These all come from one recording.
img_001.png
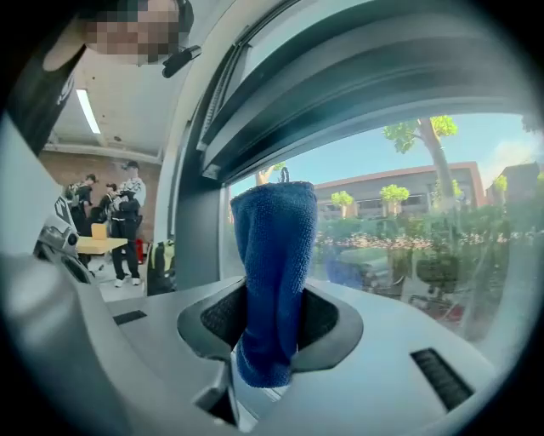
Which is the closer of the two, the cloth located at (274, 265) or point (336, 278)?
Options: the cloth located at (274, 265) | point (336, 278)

the cloth located at (274, 265)

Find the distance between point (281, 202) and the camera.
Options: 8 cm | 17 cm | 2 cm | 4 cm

8 cm

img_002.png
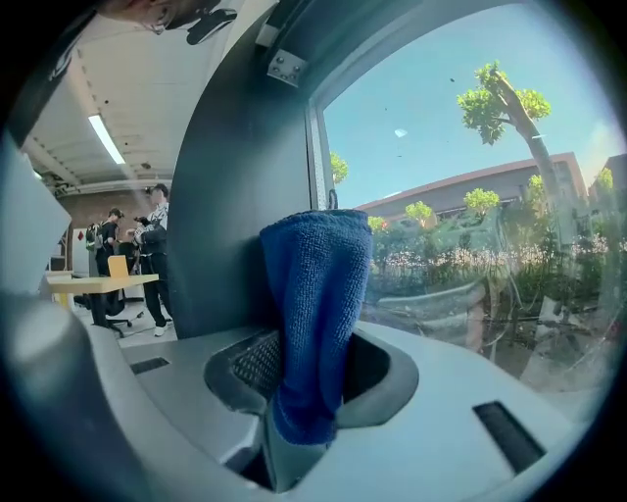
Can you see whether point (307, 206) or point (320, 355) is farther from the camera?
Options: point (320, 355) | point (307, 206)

point (307, 206)

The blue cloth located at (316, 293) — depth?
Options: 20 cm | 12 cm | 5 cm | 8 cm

8 cm

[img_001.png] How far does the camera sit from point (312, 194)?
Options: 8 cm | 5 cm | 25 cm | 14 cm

8 cm

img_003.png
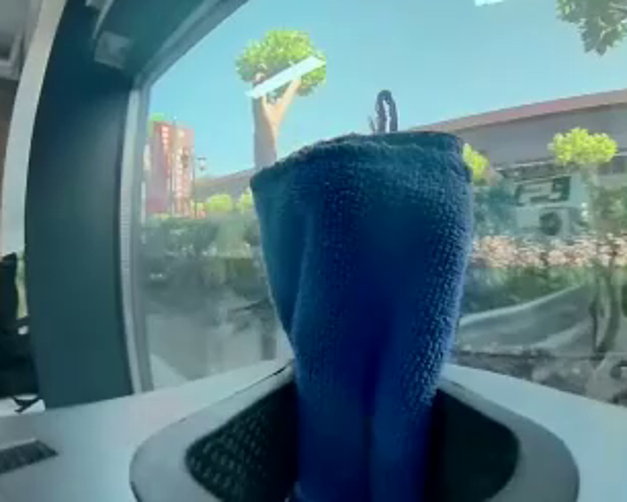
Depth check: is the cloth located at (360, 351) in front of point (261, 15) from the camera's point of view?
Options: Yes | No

Yes

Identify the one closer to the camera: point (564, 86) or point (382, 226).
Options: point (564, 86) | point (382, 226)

point (382, 226)

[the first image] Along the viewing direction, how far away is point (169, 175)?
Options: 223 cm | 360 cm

223 cm

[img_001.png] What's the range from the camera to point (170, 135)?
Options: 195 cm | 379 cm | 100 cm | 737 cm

195 cm

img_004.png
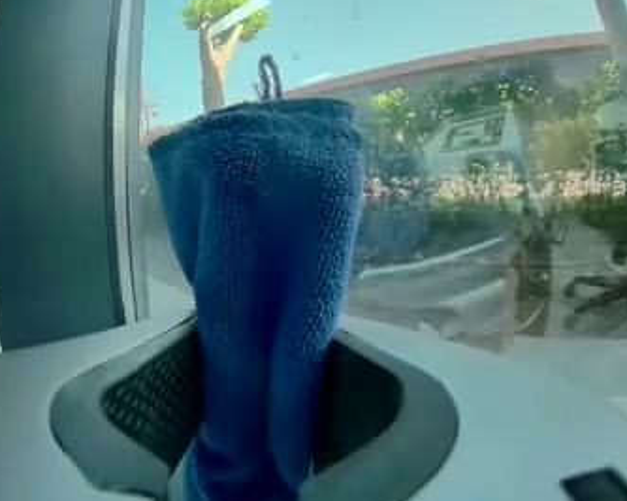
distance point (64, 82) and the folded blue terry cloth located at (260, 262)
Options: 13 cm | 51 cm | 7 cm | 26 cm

26 cm

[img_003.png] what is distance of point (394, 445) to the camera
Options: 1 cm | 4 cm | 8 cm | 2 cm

8 cm

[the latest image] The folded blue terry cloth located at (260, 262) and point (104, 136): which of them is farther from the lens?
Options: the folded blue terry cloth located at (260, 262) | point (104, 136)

point (104, 136)

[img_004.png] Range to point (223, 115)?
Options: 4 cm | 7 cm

7 cm

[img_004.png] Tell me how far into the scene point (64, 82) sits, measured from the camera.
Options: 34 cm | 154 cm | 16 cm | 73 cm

16 cm

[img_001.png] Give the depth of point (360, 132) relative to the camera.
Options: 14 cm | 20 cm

14 cm

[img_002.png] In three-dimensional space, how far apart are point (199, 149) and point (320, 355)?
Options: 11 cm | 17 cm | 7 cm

17 cm

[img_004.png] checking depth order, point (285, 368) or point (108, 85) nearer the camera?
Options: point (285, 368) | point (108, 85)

point (285, 368)

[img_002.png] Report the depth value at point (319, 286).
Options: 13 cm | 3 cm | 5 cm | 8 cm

8 cm

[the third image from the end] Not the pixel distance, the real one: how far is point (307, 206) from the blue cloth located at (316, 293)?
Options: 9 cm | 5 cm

9 cm

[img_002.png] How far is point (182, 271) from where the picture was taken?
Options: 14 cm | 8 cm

8 cm

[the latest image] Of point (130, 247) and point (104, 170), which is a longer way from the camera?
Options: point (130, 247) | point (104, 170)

point (130, 247)

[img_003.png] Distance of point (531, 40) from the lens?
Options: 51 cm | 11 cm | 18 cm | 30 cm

11 cm

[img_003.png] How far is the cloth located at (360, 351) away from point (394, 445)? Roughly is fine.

3 cm

